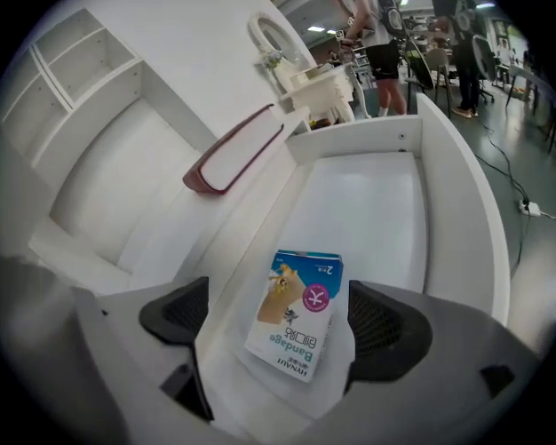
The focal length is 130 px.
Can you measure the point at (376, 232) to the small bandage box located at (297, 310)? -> My estimate is 134 mm.
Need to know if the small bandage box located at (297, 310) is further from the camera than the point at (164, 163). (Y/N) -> N
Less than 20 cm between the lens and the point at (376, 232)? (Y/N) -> Y
